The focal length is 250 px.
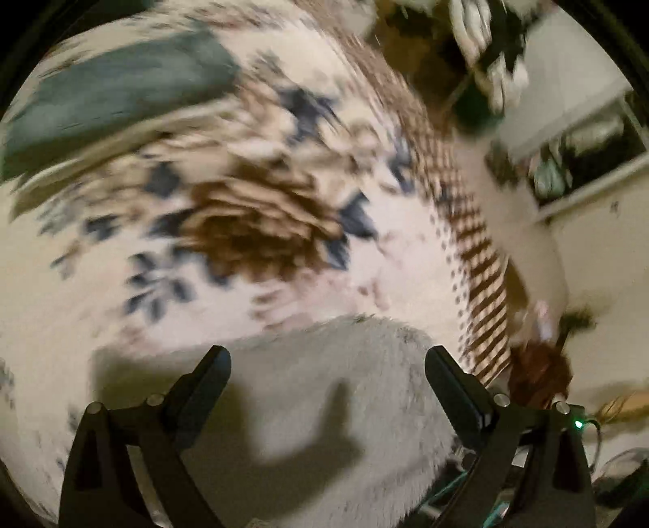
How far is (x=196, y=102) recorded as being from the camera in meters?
0.20

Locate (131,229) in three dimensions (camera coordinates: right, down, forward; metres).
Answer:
(-0.196, -0.042, 0.190)

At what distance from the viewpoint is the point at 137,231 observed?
0.19m

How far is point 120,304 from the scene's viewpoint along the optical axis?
0.565 feet

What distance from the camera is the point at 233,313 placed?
0.693 feet

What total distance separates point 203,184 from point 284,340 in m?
0.18

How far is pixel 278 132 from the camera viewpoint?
0.26 metres

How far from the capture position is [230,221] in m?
0.23

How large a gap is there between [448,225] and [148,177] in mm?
398

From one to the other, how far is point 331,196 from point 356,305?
0.409 ft

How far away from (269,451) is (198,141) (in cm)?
32.7

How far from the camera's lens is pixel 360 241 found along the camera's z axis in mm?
272

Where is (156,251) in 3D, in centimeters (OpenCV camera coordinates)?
(-16.2, -1.9, 19.6)

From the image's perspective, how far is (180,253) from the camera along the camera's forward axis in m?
0.20

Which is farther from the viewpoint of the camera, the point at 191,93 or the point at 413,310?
the point at 413,310

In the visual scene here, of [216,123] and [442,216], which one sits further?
[442,216]

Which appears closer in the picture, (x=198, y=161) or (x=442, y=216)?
(x=198, y=161)

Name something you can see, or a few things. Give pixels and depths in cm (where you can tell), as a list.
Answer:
- dark teal pillow [113,102]
- floral bedspread [243,211]: 23.5 cm
